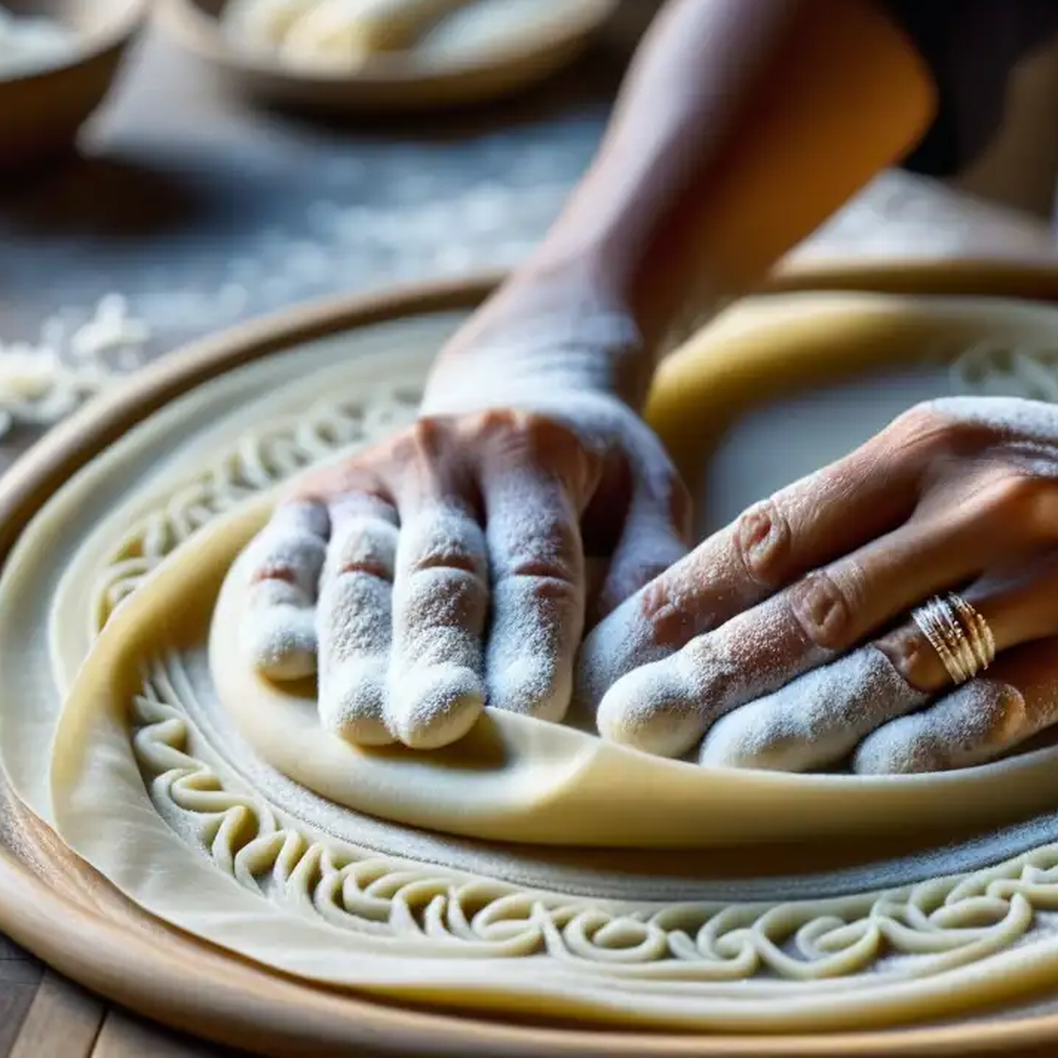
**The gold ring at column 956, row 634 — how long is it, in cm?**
Approximately 2.1 centimetres.

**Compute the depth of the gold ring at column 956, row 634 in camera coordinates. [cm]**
Close to 61.5 centimetres.

